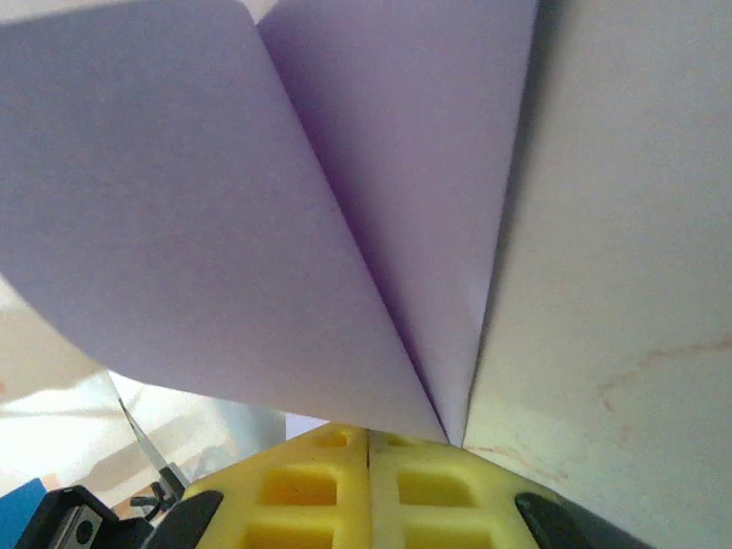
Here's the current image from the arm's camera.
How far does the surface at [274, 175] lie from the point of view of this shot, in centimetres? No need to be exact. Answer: 7 centimetres
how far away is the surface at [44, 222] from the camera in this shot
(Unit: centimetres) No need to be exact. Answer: 6 centimetres
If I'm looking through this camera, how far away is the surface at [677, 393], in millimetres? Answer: 45 millimetres
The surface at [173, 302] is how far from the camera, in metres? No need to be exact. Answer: 0.07 metres
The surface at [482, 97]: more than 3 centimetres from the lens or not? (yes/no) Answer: yes
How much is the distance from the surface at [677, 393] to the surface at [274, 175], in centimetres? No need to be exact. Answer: 5 centimetres
